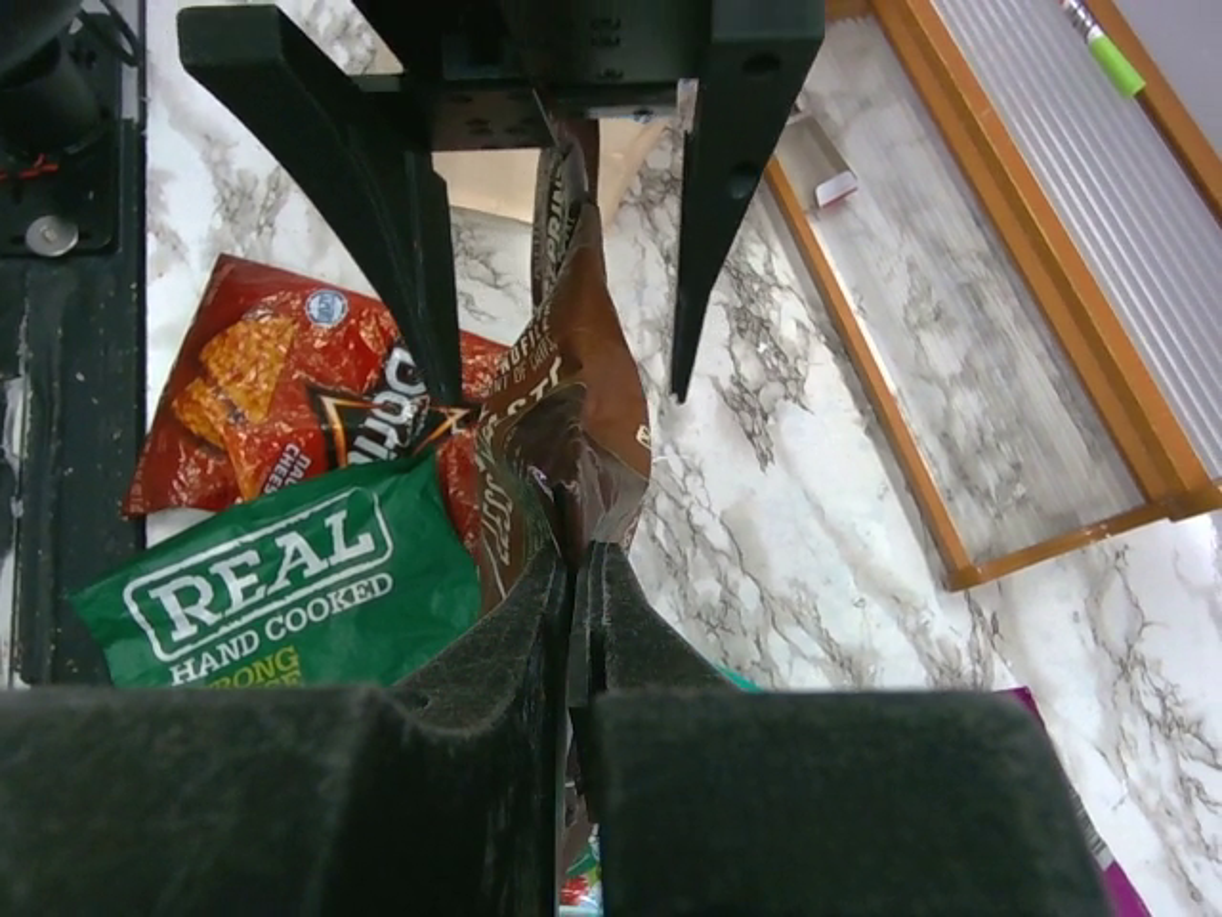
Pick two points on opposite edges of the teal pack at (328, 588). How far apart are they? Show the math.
Actual size ~ 18.9 cm
Edges: (110, 668), (458, 541)
Size in the image = sqrt((458 - 110)**2 + (668 - 541)**2) = 370 px
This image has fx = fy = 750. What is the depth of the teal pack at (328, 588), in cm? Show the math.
Distance = focal length * actual size / size in the image = 750 * 18.9 / 370 = 38.3 cm
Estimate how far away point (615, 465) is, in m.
0.162
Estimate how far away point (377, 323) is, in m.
0.455
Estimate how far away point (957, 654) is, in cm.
47.5
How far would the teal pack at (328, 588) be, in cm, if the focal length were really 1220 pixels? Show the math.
Distance = focal length * actual size / size in the image = 1220 * 18.9 / 370 = 62.3 cm
